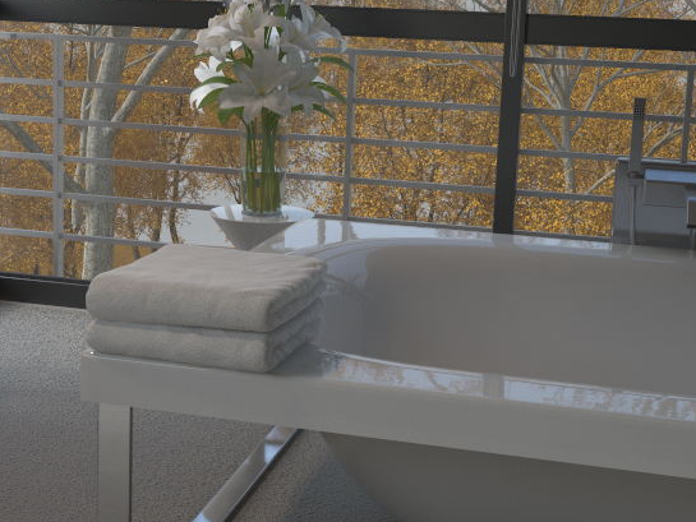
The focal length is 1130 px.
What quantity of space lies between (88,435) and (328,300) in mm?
737

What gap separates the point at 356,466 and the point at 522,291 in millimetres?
819

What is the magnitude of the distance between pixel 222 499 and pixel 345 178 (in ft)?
16.4

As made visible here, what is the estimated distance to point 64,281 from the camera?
398 centimetres

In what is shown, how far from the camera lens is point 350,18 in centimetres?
355

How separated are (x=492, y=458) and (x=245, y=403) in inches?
17.9

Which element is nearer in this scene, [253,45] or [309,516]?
[309,516]

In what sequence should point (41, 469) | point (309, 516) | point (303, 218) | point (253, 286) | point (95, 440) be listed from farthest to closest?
point (303, 218) > point (95, 440) > point (41, 469) > point (309, 516) > point (253, 286)

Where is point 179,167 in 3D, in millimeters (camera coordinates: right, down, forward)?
(-1201, -665, 8040)

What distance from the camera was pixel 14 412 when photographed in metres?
2.98

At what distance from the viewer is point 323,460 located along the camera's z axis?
9.03ft

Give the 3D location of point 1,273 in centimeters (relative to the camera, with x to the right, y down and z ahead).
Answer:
(-123, 4, 404)

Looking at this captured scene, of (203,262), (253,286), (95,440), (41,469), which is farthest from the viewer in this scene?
(95,440)

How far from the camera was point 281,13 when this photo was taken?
3.14m

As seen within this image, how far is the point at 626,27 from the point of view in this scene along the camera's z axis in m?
3.36

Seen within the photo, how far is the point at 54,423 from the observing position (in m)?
2.92

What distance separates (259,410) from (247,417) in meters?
0.03

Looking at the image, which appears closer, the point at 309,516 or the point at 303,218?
the point at 309,516

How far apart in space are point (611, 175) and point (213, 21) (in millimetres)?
32642

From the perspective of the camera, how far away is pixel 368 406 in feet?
5.73

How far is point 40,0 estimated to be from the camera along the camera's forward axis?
3792mm

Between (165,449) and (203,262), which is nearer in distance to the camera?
(203,262)

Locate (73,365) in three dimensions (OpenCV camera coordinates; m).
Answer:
(-0.81, 0.31, 3.37)
